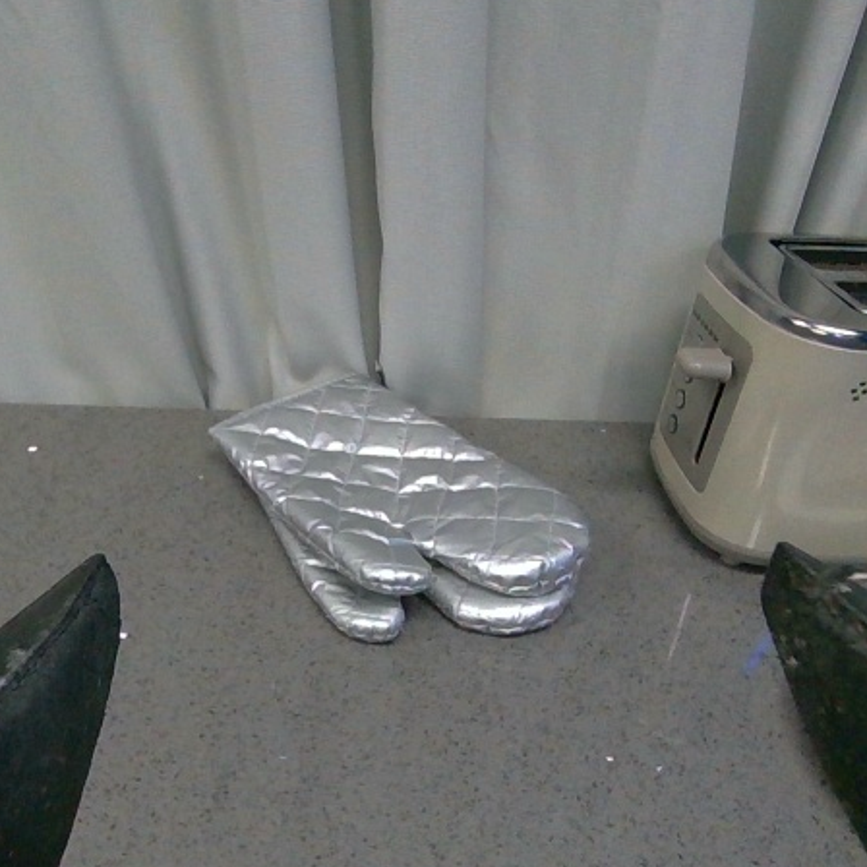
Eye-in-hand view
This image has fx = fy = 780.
how far forward along the gripper's axis is the toaster relative to the finger tips
Answer in millimeters.
314 mm.
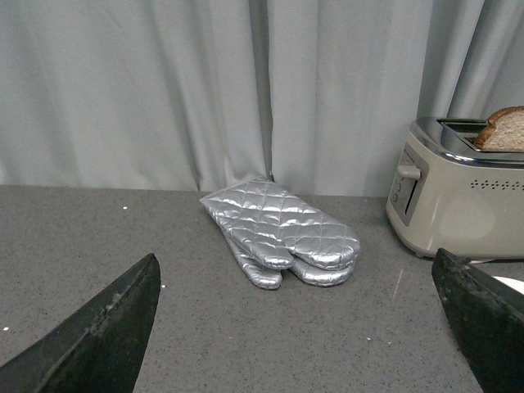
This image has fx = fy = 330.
how far forward along the gripper's axis is the toaster relative to the finger tips
Answer in millimeters.
314 mm.
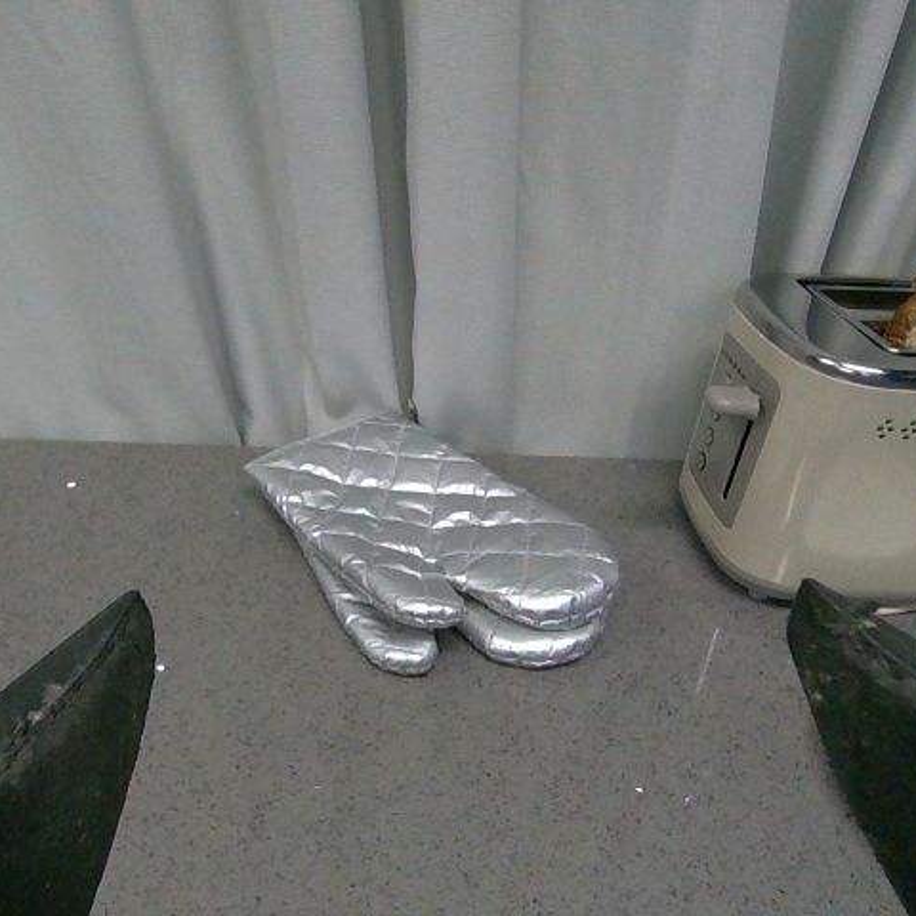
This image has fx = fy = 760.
how far forward along the gripper's axis is the toaster relative to the finger tips
Answer in millimeters.
314 mm.
